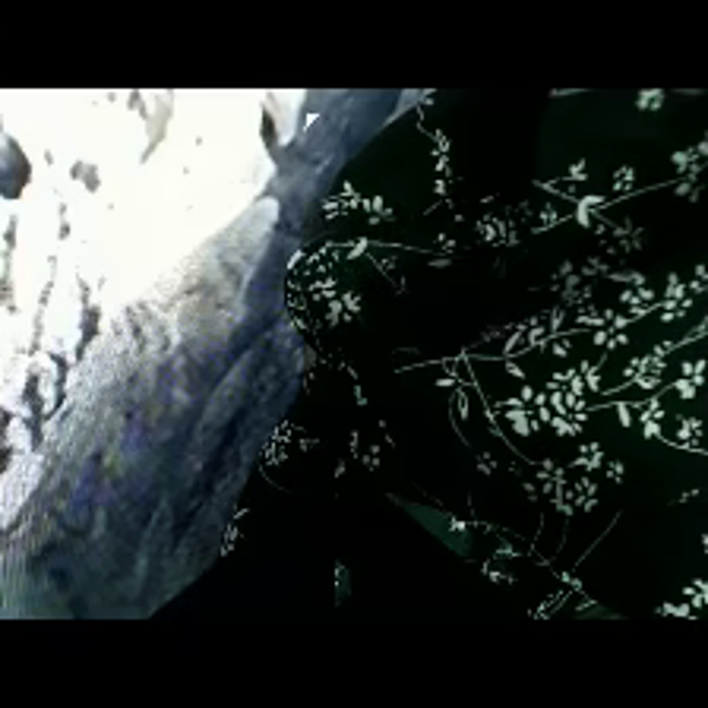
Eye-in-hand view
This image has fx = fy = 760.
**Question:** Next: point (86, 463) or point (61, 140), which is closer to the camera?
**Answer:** point (61, 140)

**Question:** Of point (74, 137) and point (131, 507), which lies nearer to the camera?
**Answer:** point (74, 137)

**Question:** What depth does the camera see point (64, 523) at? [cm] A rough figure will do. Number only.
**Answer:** 14

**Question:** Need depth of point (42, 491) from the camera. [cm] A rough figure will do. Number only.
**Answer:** 14

